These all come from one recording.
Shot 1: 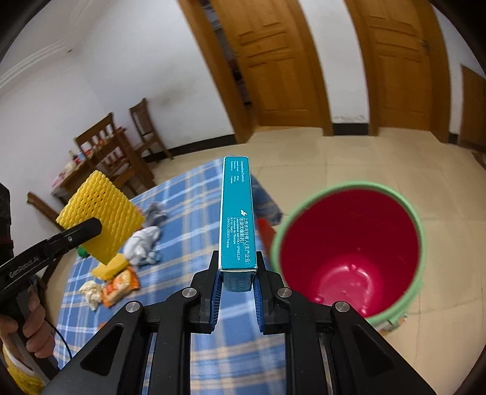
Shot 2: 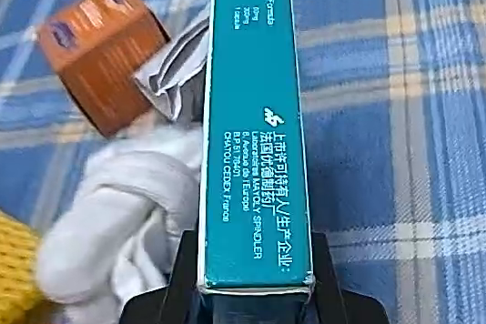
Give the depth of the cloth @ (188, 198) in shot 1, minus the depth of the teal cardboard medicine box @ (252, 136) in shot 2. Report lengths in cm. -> 29.3 cm
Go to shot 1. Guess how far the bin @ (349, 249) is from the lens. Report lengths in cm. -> ~40.0 cm
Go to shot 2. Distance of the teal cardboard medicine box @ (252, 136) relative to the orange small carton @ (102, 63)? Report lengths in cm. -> ~13.9 cm
